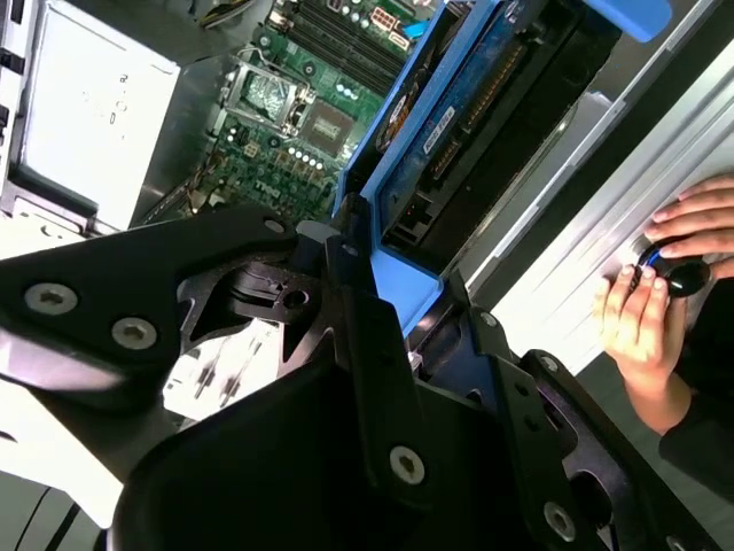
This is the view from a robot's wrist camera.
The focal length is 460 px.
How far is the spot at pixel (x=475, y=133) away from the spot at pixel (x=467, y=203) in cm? 2.0 centimeters
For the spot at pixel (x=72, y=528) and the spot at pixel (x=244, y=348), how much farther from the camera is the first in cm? 51.0 centimeters
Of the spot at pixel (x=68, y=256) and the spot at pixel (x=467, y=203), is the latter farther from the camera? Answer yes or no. yes
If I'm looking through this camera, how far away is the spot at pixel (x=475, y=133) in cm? 12.4 centimeters
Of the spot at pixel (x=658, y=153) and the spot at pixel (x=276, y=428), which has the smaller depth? the spot at pixel (x=276, y=428)
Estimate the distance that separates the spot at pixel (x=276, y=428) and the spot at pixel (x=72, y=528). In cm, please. 136.7 centimeters
